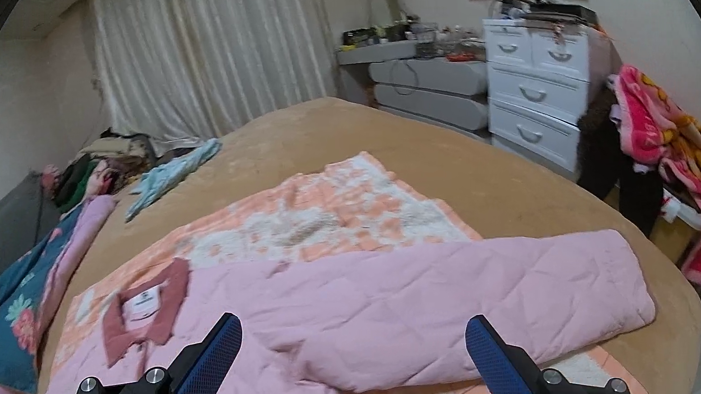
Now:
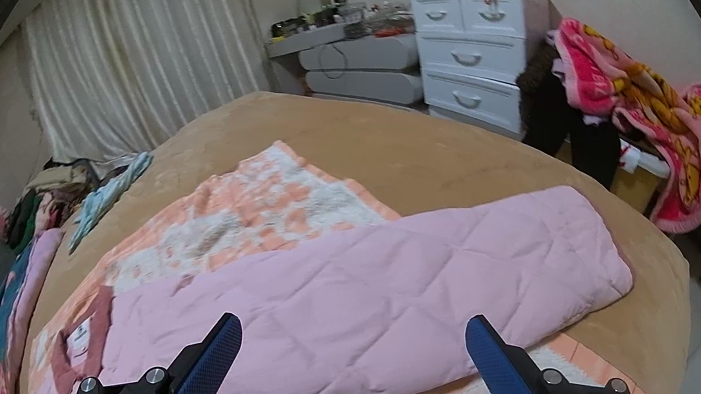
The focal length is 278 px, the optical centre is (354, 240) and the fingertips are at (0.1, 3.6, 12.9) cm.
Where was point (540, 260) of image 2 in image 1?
[588, 286]
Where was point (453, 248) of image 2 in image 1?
[525, 268]
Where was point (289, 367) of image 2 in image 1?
[403, 345]
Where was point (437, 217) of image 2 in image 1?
[513, 243]
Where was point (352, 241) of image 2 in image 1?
[448, 252]
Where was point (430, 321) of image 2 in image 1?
[509, 320]
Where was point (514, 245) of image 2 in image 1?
[571, 272]
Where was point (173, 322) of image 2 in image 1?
[272, 302]
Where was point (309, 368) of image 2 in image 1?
[419, 346]
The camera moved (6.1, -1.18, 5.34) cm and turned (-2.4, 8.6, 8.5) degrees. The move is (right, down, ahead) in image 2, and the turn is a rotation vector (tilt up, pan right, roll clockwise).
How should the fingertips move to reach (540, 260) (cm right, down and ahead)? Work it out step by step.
Match in image 1: (588, 286)
Lens distortion: large, but it mostly cancels out here
Corrected for the turn = (588, 286) rotated by (2.4, -8.6, -8.5) degrees = (527, 242)
Disparity in y = 242 − 260 = -18 px
Pixels from centre = 242 − 240 = 2 px
Depth = (focal length × move down − pixels from centre × move ahead) / disparity = (278 × (-1.18) − 2 × 5.34) / (-18) = (-328.04 − 10.68) / (-18) = -338.72 / (-18) = 18.8 cm
Right of the camera ≈ 15.1 cm
Down from the camera ≈ 1.6 cm
From the fingertips = (right, down, depth) − fingertips = (15.1, 1.6, 18.8) − (0.1, 3.6, 12.9) = (15.0, -2.0, 5.9) cm
Is that point where the fingertips would close? no
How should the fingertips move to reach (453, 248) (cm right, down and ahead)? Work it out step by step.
Match in image 1: (525, 268)
Lens distortion: too large to triangulate
Depth ≈ 22.4 cm
Right of the camera ≈ 8.4 cm
Down from the camera ≈ 0.6 cm
From the fingertips = (right, down, depth) − fingertips = (8.4, 0.6, 22.4) − (0.1, 3.6, 12.9) = (8.3, -3.0, 9.5) cm
Is that point where the fingertips would close? no
